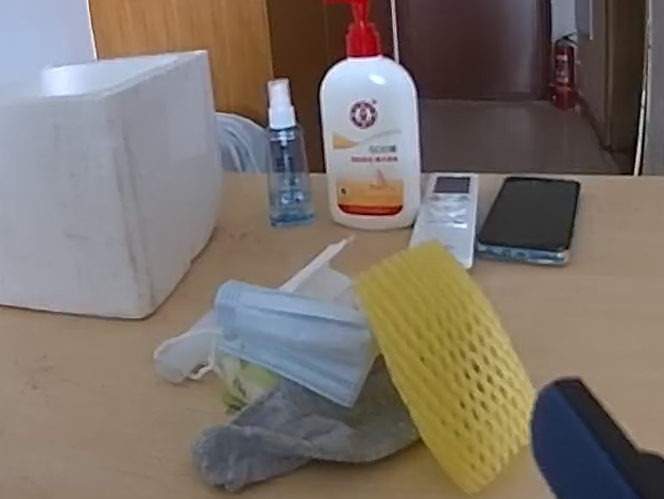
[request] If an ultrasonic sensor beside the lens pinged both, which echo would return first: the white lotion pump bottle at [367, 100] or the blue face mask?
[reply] The blue face mask
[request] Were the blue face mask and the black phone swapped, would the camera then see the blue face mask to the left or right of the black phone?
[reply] Right
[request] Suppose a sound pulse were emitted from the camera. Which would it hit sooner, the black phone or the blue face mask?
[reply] The blue face mask
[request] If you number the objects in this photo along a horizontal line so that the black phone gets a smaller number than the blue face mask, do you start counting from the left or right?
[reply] Right
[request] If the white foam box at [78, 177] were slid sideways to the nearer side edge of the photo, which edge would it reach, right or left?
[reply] Left
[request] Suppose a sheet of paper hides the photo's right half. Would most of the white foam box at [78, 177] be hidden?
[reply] No
